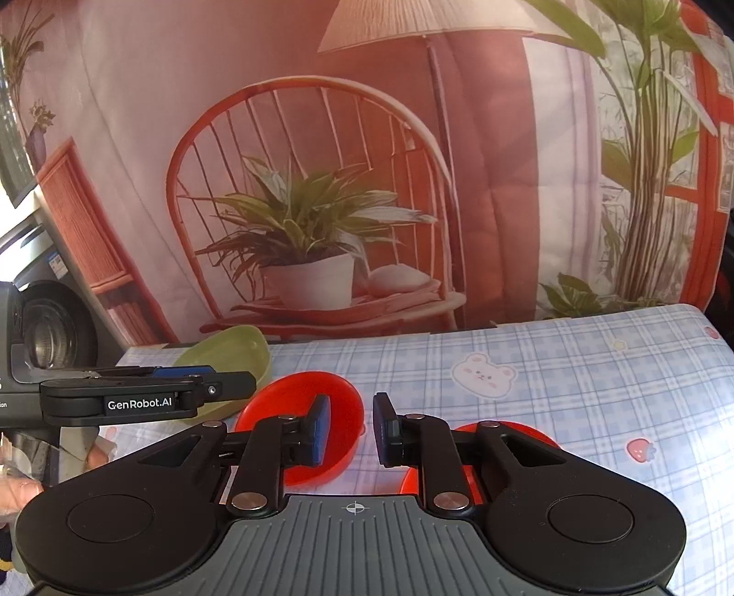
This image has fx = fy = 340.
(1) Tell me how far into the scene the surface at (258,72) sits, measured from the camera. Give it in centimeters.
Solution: 31.4
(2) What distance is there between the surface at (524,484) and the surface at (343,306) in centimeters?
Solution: 46.6
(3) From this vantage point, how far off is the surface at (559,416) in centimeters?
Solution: 25.8
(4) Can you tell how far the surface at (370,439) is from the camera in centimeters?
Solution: 30.3
